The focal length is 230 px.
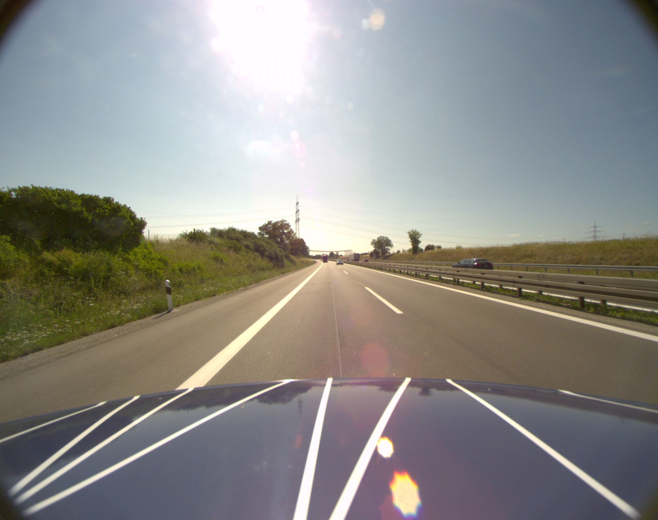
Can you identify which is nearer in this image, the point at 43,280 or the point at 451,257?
the point at 43,280

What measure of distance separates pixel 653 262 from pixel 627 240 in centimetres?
707

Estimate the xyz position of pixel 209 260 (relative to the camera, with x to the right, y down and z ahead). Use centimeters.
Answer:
(-991, -15, 1901)

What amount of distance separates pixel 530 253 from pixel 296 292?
3118 cm

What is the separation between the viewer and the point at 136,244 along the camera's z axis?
13.8 meters

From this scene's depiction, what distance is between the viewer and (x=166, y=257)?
1491cm

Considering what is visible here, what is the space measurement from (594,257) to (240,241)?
124ft

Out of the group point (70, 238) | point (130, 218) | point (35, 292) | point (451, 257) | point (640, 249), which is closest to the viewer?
point (35, 292)

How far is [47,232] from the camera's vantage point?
939cm

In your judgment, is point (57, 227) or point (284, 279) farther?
point (284, 279)

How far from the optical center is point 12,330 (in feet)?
17.7

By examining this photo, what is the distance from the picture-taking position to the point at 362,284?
14.9 metres

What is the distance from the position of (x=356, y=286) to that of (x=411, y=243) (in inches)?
2390

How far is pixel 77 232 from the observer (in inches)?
418

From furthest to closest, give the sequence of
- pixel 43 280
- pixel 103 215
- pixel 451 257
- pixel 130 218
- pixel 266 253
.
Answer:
pixel 451 257 → pixel 266 253 → pixel 130 218 → pixel 103 215 → pixel 43 280

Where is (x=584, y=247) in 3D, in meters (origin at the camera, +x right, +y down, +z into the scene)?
(25.64, -1.51, 23.31)

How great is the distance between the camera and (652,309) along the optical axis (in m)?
4.68

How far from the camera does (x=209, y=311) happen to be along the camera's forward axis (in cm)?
813

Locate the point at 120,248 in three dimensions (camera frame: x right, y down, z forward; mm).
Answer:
(-10947, -756, 12051)

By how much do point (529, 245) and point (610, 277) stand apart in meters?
14.7

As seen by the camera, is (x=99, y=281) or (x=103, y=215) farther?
(x=103, y=215)

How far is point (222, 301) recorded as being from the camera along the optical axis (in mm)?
9992

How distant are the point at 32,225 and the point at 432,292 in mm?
16632
